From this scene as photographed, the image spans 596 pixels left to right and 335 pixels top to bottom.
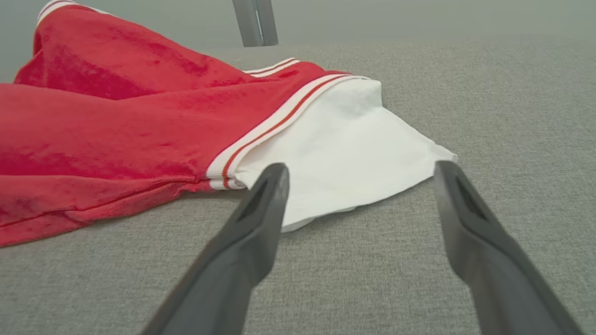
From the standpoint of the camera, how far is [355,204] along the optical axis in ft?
0.682

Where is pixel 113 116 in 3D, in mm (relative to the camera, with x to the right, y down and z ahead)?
(-124, -35, 262)

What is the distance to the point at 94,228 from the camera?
0.230 meters

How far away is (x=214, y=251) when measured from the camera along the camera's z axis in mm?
80

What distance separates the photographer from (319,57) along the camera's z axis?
0.391m

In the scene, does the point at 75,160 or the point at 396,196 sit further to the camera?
the point at 75,160

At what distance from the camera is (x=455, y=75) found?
1.064 feet

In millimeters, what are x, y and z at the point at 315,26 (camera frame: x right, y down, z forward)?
(34, -288, 729)

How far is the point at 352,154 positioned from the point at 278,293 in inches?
3.95

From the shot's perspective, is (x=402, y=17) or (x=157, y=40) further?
(x=402, y=17)

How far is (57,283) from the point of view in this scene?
0.683 ft

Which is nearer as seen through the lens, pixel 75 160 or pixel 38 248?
pixel 38 248

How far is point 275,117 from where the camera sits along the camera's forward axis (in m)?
0.258

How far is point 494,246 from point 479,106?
24.3cm

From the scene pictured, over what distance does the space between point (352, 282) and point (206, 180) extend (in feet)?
0.351

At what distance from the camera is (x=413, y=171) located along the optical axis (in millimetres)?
224
